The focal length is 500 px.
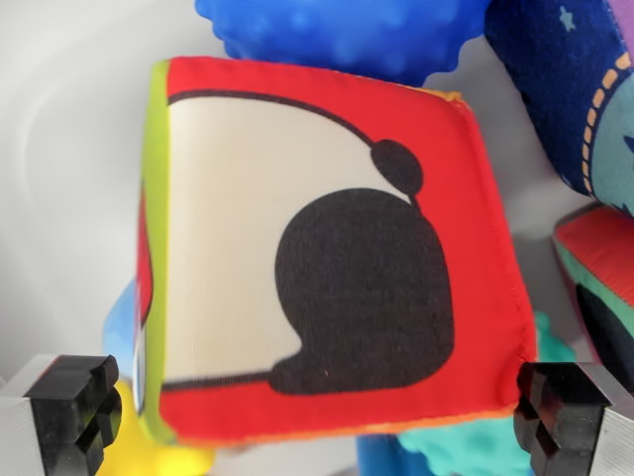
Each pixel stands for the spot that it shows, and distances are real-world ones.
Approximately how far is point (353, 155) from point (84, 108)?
13.3 cm

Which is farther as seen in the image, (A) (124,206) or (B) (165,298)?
(A) (124,206)

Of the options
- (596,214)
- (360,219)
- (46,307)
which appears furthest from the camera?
(46,307)

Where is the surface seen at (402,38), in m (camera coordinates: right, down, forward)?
(0.018, -0.047, 0.118)

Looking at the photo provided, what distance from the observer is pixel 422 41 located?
4.73 inches

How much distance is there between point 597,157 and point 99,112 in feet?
0.562

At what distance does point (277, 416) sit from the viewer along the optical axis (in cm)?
8.4

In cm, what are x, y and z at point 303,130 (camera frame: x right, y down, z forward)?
(-0.4, -2.3, 10.5)

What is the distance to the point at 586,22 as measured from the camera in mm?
118

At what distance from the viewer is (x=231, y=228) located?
0.093m

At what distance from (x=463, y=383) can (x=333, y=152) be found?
53 mm

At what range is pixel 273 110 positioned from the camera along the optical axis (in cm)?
10.4

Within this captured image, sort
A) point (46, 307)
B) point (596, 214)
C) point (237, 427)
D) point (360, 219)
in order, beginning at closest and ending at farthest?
point (237, 427) < point (360, 219) < point (596, 214) < point (46, 307)

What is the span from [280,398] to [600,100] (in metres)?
0.107

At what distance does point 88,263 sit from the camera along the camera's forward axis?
0.211 m

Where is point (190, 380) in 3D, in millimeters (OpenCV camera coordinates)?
(-22, 23, 82)

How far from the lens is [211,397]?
8.2cm

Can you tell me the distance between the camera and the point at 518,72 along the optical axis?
0.546 ft

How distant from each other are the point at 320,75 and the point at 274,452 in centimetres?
18.8

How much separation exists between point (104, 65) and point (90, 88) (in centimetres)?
1.0

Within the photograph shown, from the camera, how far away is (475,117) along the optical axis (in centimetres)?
18.8

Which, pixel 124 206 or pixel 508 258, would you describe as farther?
pixel 124 206

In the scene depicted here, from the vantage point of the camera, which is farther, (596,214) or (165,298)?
(596,214)
